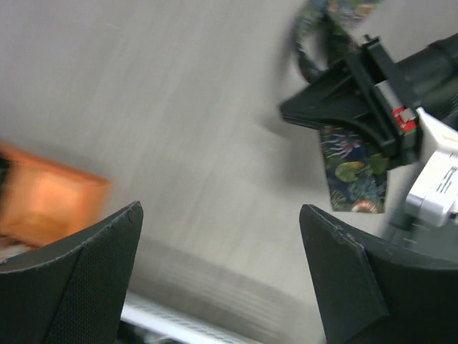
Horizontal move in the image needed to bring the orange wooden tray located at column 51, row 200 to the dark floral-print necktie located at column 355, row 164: right.
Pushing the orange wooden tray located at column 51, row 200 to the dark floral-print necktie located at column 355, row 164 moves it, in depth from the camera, closer
